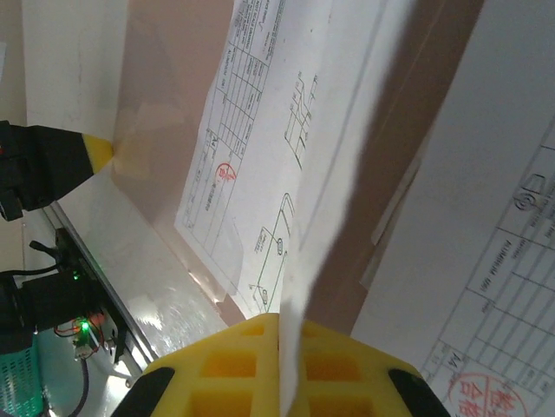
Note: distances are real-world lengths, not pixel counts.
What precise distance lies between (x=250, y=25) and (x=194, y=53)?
0.053 metres

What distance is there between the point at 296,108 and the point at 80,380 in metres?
0.587

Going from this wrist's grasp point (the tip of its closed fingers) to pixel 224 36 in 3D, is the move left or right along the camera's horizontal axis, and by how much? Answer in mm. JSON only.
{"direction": "left", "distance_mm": 31}

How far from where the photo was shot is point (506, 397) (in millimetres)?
125

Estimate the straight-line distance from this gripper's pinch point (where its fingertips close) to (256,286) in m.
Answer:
0.120

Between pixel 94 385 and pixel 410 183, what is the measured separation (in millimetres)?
554

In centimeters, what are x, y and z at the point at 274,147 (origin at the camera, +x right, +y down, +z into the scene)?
(-0.1, -3.3, 18.4)

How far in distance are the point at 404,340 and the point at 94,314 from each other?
1.302 feet

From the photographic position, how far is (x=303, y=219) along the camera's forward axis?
0.178 m

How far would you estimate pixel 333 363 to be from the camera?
0.234 ft

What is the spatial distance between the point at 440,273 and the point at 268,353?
3.63 inches

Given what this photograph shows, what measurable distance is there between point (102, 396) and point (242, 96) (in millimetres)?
494

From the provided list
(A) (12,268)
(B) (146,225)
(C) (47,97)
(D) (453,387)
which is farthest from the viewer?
(A) (12,268)

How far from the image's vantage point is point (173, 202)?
264 millimetres

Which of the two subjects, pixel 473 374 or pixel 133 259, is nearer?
pixel 473 374

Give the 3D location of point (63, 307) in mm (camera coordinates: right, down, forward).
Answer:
(-249, 116, 396)

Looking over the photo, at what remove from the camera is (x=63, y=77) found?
39.0cm

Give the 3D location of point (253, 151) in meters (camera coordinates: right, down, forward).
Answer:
(-0.013, -0.033, 0.195)

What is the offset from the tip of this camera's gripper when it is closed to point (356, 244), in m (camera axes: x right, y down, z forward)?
(0.036, -0.017, 0.064)

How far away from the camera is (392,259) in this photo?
0.146m

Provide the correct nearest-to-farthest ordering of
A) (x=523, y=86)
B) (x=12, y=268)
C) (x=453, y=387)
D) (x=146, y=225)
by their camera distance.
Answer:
1. (x=523, y=86)
2. (x=453, y=387)
3. (x=146, y=225)
4. (x=12, y=268)

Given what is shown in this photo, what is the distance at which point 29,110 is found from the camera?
20.02 inches

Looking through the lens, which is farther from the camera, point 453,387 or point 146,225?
point 146,225

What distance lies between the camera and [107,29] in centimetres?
29.6

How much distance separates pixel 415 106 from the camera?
0.427ft

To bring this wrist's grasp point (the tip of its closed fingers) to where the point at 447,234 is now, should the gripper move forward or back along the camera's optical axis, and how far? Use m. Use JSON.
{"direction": "forward", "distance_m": 0.035}

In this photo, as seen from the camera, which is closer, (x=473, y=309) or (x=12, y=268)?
(x=473, y=309)
